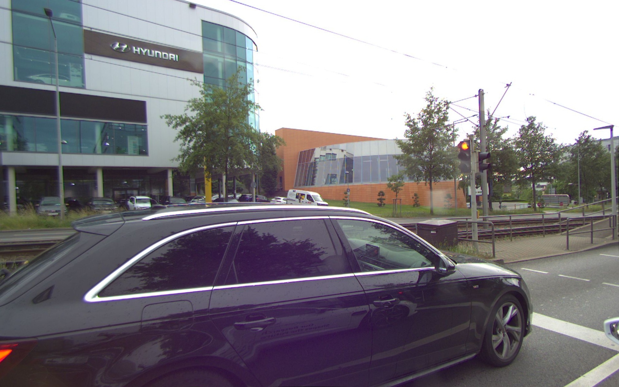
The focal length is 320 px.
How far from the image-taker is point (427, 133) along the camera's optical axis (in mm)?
34283

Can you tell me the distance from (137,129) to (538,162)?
179 feet

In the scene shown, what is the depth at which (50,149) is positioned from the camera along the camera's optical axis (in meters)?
27.1

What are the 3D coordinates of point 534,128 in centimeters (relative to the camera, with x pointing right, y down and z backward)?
(3425, -1003, -4895)

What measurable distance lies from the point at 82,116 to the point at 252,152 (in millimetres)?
15792

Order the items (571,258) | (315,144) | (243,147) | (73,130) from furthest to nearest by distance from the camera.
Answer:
(315,144), (73,130), (243,147), (571,258)

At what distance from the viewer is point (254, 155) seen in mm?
26048

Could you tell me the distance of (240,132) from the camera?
23.5 m

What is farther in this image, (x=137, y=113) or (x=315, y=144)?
(x=315, y=144)

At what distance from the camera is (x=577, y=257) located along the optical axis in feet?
27.1

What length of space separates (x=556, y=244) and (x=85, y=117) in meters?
34.5

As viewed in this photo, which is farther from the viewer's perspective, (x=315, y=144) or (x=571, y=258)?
(x=315, y=144)

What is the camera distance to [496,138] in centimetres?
4300

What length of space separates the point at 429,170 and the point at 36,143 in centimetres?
3774

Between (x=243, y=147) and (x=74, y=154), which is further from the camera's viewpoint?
(x=74, y=154)

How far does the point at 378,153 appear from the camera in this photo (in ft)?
181

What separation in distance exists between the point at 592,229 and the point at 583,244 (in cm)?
456

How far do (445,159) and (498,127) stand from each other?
14854 mm

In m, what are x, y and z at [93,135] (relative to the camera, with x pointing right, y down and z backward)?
(-19.73, -5.27, -28.77)

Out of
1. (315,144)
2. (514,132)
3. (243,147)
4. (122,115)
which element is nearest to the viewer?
(243,147)

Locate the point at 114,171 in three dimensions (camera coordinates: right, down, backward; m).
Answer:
(-23.28, -2.75, -37.46)

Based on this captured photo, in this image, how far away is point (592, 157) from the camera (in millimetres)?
58603

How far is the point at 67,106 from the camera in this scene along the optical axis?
2765 centimetres
